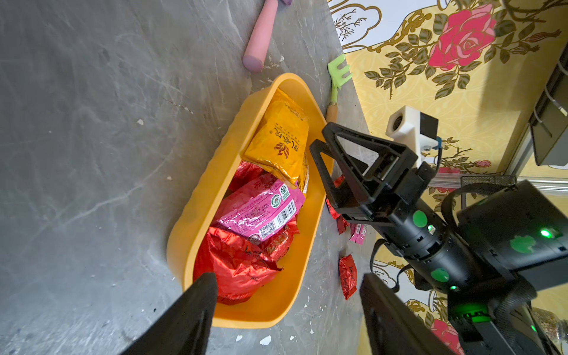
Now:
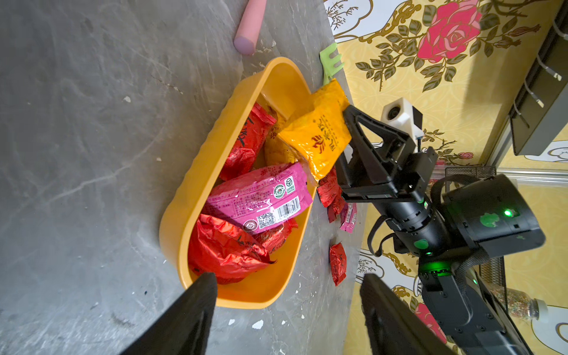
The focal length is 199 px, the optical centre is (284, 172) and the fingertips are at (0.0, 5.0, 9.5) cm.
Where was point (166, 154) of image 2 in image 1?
[177, 173]
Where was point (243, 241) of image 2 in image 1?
[250, 251]
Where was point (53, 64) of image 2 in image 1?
[73, 94]
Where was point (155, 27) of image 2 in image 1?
[167, 52]
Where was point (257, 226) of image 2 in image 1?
[260, 237]
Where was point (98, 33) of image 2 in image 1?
[114, 62]
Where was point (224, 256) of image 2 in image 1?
[235, 267]
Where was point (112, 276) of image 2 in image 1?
[123, 294]
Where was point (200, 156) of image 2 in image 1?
[207, 172]
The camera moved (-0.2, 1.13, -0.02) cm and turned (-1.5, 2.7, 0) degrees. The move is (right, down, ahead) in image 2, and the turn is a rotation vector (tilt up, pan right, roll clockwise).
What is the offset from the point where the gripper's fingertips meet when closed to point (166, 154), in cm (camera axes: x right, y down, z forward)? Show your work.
Match in image 1: (177, 173)
Lens distortion: small, but non-square pixels can throw off triangulation
Estimated depth ≈ 18.6 cm
Right of the camera ≈ -11.1 cm
Down from the camera ≈ -1.5 cm
From the fingertips = (right, down, depth) - fingertips = (-11.1, -1.5, 18.6) - (0.0, 5.0, 9.5) = (-11.1, -6.5, 9.1) cm
Between the fingers? no
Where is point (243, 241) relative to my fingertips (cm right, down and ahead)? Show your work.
Match in image 1: (250, 251)
Lens distortion: small, but non-square pixels can throw off triangulation
Estimated depth ≈ 18.2 cm
Right of the camera ≈ -3.8 cm
Down from the camera ≈ 5.9 cm
From the fingertips = (right, down, depth) - fingertips = (-3.8, 5.9, 18.2) - (0.0, 5.0, 9.5) = (-3.8, 0.9, 8.7) cm
Between the fingers? no
